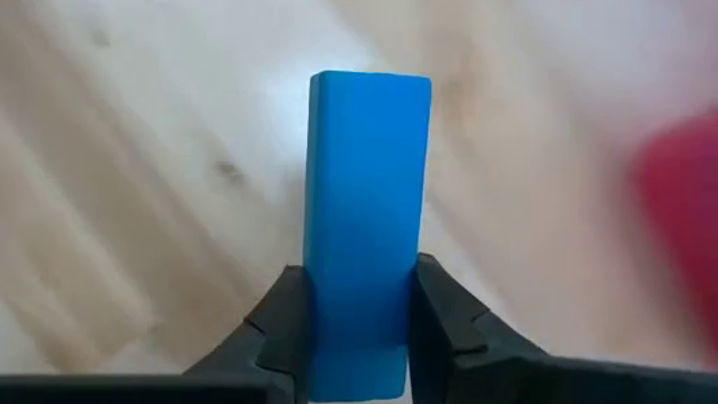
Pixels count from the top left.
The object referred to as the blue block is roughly 68 millimeters long.
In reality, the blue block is 23 millimeters wide.
